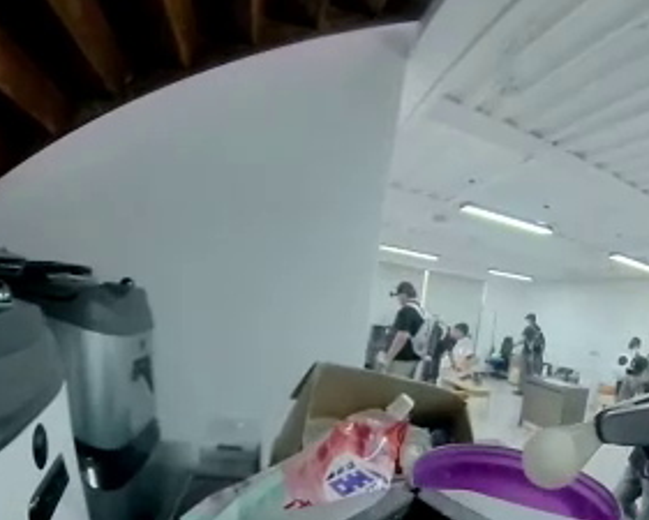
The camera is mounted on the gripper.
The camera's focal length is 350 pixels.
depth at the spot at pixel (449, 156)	2.87 m
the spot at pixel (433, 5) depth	1.38 m
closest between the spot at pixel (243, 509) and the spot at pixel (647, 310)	the spot at pixel (243, 509)
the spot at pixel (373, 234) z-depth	1.51 m
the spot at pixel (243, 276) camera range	1.39 m
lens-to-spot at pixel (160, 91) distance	1.35 m
